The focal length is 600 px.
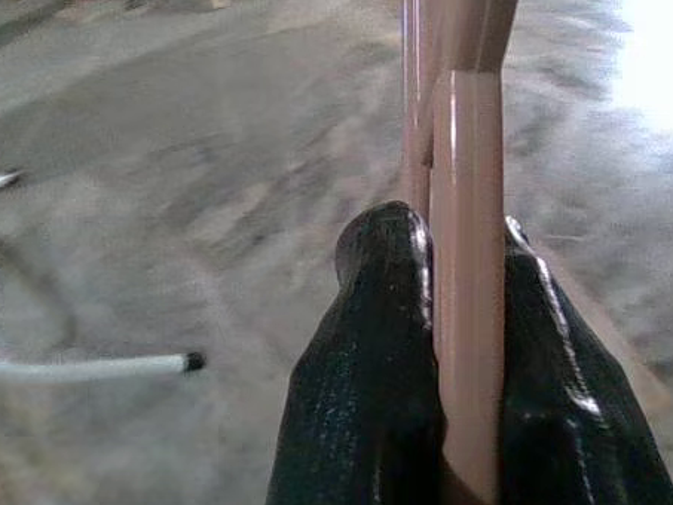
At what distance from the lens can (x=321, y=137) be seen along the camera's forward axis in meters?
1.223

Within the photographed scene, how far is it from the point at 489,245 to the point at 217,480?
831mm

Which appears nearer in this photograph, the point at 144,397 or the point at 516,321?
the point at 516,321

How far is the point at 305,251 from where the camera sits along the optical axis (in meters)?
1.034

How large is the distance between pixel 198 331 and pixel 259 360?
0.106 metres

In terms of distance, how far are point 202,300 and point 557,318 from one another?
939mm

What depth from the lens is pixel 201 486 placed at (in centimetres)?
81.5

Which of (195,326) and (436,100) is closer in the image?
(436,100)

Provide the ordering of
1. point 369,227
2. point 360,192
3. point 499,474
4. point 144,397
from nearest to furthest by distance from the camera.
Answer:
1. point 499,474
2. point 369,227
3. point 144,397
4. point 360,192

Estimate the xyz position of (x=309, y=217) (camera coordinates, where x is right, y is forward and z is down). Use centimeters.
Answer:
(-4.6, 108.4, -6.3)

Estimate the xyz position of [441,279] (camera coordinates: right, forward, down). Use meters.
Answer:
(0.011, 0.062, 0.003)

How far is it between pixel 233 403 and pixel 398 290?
2.774 ft

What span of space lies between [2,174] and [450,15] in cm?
121.7

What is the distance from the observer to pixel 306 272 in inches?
39.53

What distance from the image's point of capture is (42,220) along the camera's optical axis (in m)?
1.075

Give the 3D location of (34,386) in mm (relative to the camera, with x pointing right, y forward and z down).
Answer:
(-420, 894, 187)

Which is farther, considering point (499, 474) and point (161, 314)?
point (161, 314)

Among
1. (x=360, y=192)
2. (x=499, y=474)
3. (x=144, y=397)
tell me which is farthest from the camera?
(x=360, y=192)

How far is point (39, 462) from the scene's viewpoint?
0.838m

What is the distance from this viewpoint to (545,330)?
6.1 centimetres

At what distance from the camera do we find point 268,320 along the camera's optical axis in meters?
0.950

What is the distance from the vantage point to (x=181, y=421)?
86.2 centimetres
